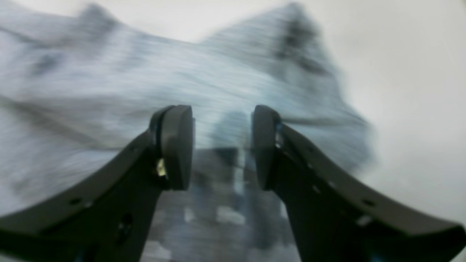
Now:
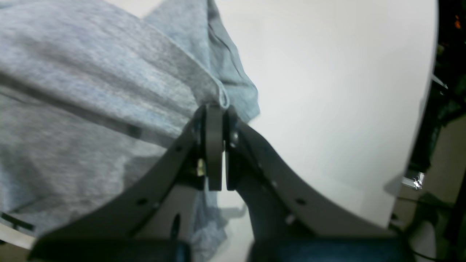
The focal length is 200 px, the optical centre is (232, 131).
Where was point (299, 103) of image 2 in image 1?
[411, 137]
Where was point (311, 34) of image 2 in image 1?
[431, 35]
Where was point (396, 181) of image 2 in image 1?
out of view
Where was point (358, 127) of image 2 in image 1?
out of view
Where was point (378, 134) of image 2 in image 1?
out of view
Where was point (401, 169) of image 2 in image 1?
out of view
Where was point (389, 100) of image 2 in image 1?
out of view
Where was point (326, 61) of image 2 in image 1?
[456, 72]
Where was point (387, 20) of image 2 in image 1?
out of view
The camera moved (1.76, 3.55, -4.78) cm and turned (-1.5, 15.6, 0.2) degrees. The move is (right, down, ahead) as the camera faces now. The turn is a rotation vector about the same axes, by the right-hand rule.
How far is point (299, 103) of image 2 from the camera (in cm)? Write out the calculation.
Same point in image 1: (411, 137)
Lens distortion: small
Without the rotation = (411, 137) rotated by (1.5, -15.6, -0.2) degrees = (331, 131)
Shift in x = 331 - 299 = 32 px
Pixels from centre = 331 - 232 = 99 px
Depth = (focal length × move right - pixels from centre × move ahead) / shift = (200 × 1.76 - 99 × (-4.78)) / 32 = (352 - (-473.22)) / 32 = 825.22 / 32 = 25.8 cm
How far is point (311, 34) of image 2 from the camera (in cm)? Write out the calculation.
Same point in image 1: (431, 35)
Lens distortion: too large to triangulate
Estimated depth ≈ 24.9 cm
